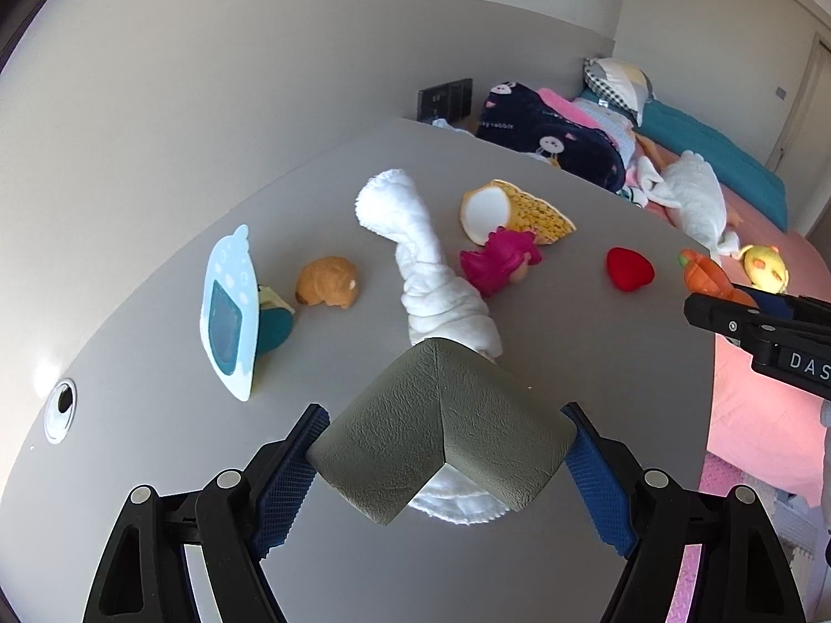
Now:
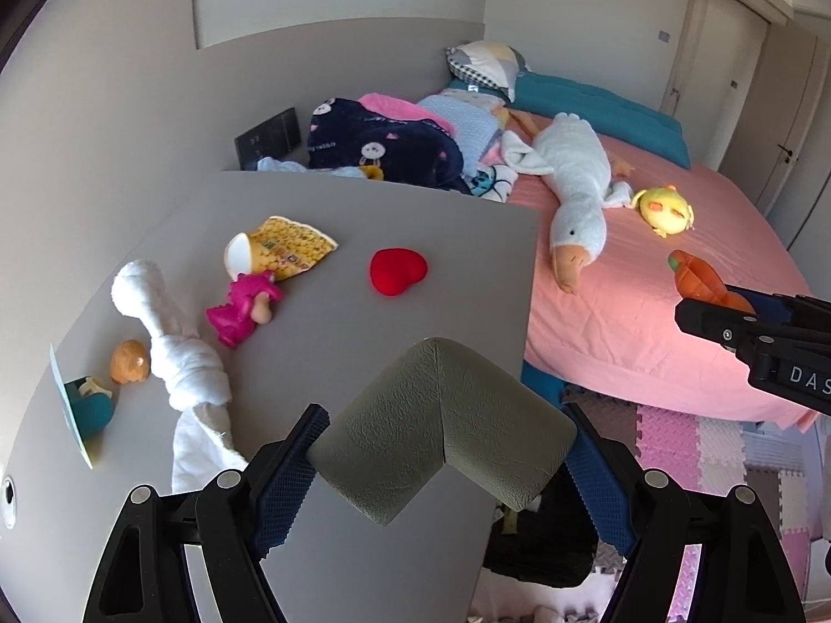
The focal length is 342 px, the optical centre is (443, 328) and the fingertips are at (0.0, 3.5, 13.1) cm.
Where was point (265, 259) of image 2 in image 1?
[521, 221]
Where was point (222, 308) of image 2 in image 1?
[478, 255]
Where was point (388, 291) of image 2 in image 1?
[623, 287]
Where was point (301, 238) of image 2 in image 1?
[538, 211]
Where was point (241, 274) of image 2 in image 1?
[501, 227]
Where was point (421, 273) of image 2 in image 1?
[649, 278]
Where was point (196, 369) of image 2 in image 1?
[475, 311]
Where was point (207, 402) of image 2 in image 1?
[486, 350]
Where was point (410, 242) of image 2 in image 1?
[637, 247]
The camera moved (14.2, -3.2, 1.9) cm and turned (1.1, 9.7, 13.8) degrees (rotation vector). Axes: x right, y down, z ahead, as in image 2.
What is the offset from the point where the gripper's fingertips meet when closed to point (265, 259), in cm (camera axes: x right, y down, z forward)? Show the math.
In image 1: (521, 221)
Lens distortion: too large to triangulate
Depth by eye ≈ 24.9 cm
Right of the camera ≈ -14.7 cm
Down from the camera ≈ -5.6 cm
From the fingertips = (right, down, depth) - fingertips = (-14.7, -5.6, 24.9) - (0.0, 3.5, 13.1) = (-14.7, -9.1, 11.8) cm
Between the fingers? no
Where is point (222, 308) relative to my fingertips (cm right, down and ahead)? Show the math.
In image 1: (478, 255)
Lens distortion: too large to triangulate
Depth by eye ≈ 22.0 cm
Right of the camera ≈ -16.8 cm
Down from the camera ≈ -1.5 cm
From the fingertips = (right, down, depth) - fingertips = (-16.8, -1.5, 22.0) - (0.0, 3.5, 13.1) = (-16.8, -5.0, 8.9) cm
Between the fingers? no
